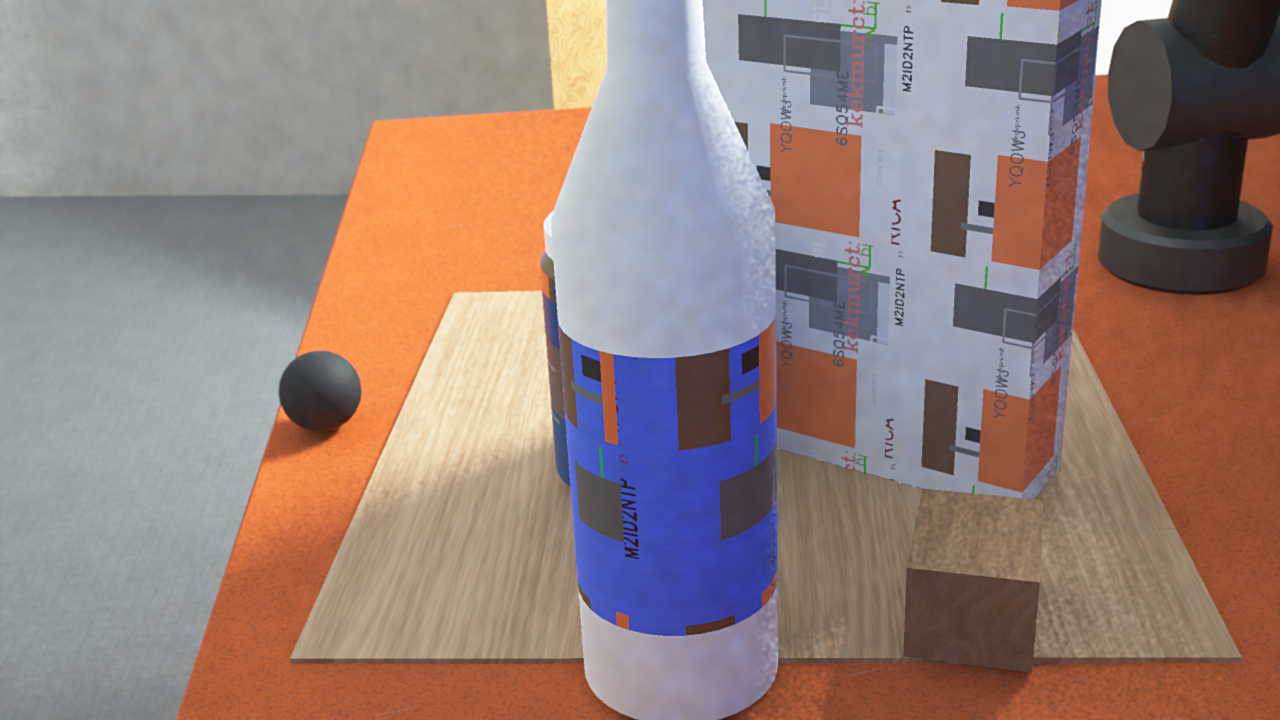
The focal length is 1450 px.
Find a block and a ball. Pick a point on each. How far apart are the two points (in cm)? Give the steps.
Block: pixel (974, 580), depth: about 54.5 cm
Ball: pixel (320, 391), depth: about 74.3 cm
Gap across the image: about 29.6 cm
Depth gap = 74.3 - 54.5 = 19.8 cm
Straight-line distance = sqrt(gap across the image^2 + depth gap^2) = sqrt(29.6^2 + 19.8^2) = 35.6 cm
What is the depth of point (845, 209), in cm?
64.8
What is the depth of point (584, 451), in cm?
50.6
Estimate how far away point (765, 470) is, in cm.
51.2
